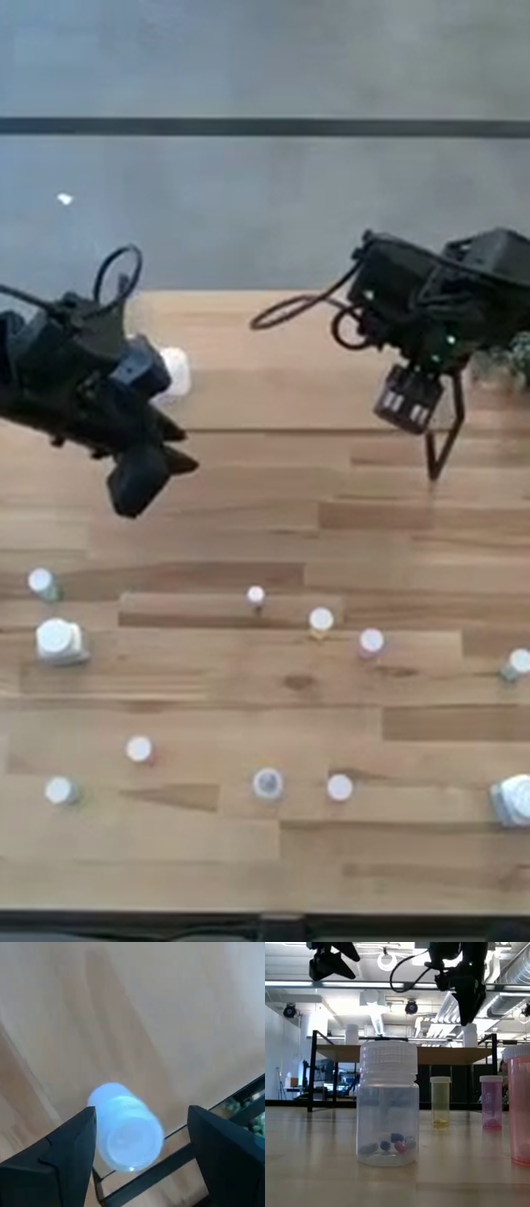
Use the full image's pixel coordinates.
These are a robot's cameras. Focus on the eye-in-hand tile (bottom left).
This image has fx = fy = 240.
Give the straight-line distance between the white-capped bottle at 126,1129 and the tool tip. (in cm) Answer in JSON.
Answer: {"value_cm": 1.2}
